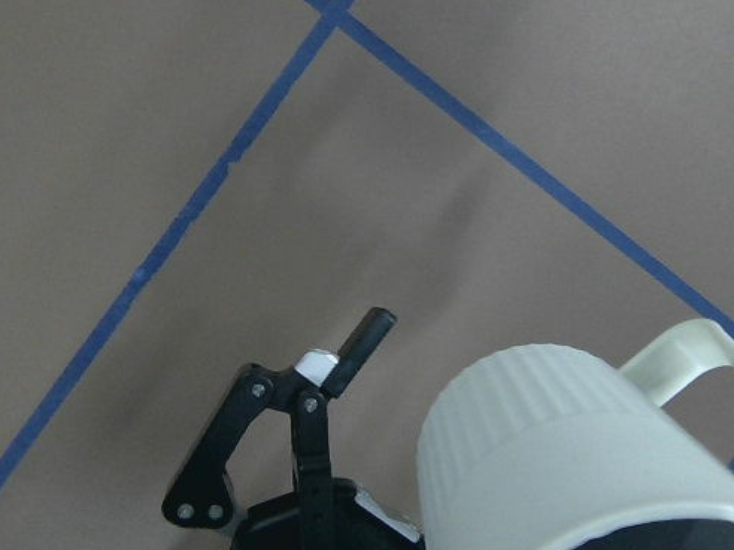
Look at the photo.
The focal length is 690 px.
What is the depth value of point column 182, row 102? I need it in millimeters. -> 391
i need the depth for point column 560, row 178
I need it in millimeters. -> 419
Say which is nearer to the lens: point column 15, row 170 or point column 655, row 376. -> point column 655, row 376
